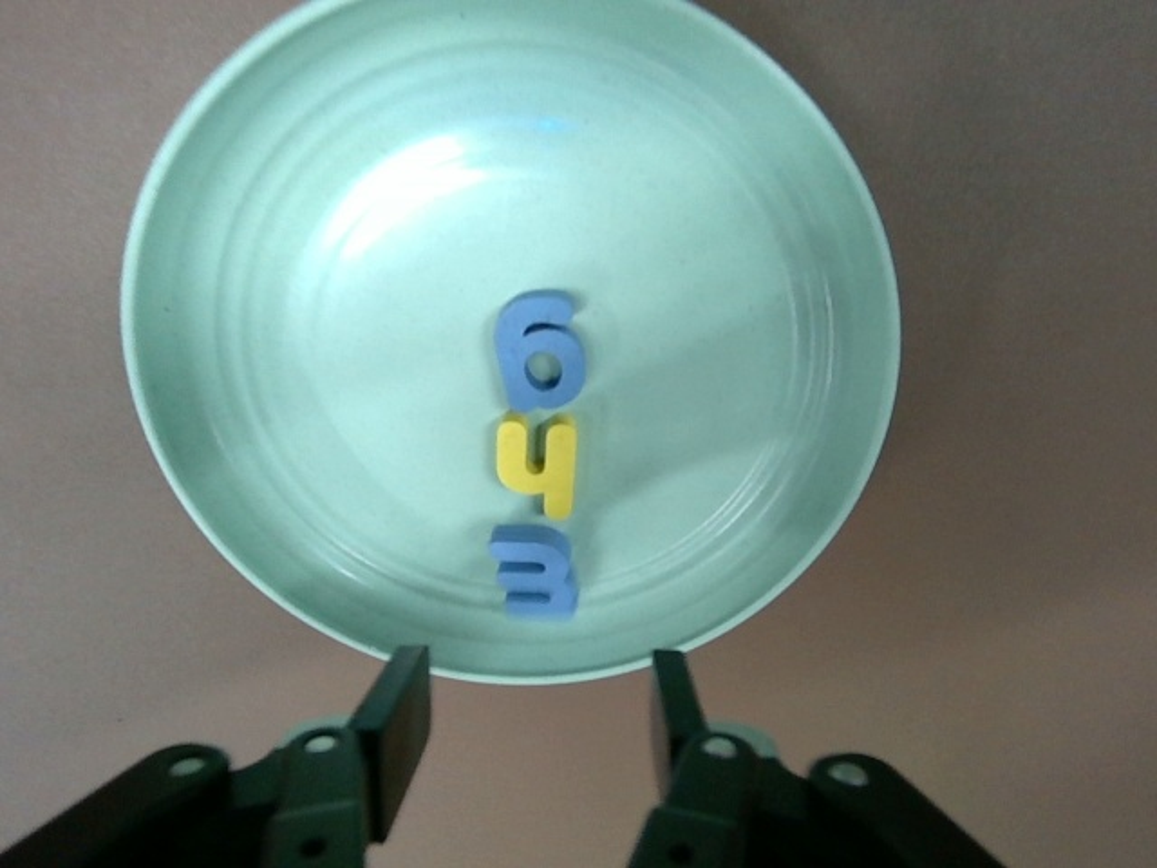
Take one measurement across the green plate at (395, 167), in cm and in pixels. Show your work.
True size ~ 19.4 cm
Edges: (125, 341), (897, 341)
Apparent size = 897 - 125 = 772 px
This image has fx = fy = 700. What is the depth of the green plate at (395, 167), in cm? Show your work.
Depth = focal length * true size / apparent size = 700 * 19.4 / 772 = 17.6 cm
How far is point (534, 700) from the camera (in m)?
0.272
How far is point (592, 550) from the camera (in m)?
0.233
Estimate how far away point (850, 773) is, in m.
0.106
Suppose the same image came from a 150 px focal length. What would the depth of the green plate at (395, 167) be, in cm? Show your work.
Depth = focal length * true size / apparent size = 150 * 19.4 / 772 = 3.8 cm
